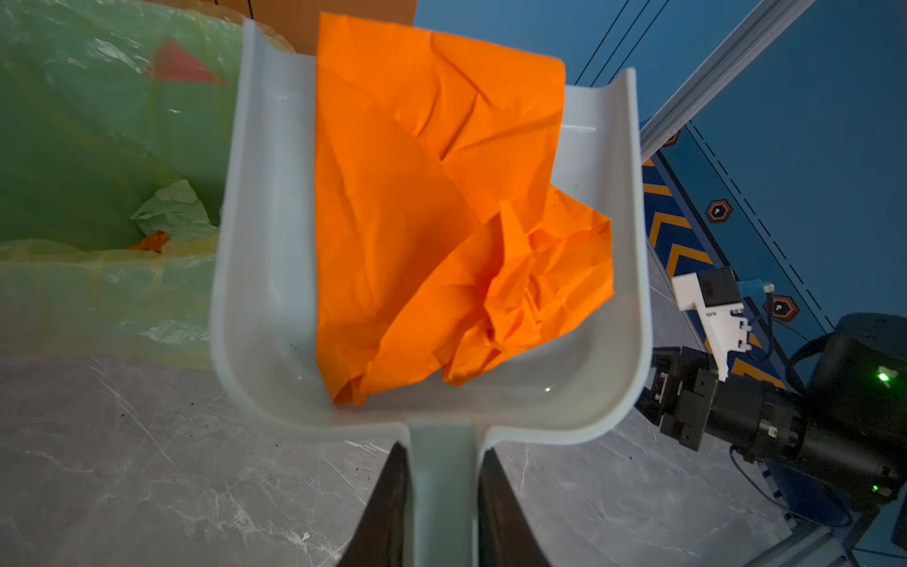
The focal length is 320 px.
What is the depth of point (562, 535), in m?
0.410
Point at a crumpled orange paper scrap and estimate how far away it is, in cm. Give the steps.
Location: (431, 221)
Edge pixels: (462, 38), (465, 381)
Apparent size = sqrt((465 - 462)**2 + (381 - 38)**2) = 343 px
Real size ~ 10.0 cm
Distance = focal length * real size / apparent size = 320 * 10.0 / 343 = 9.3 cm
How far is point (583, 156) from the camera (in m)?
0.121
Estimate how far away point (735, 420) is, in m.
0.265
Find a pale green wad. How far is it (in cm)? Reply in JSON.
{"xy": [171, 208], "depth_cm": 37.7}
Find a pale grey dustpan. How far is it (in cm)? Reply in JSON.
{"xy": [265, 294], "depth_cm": 10.3}
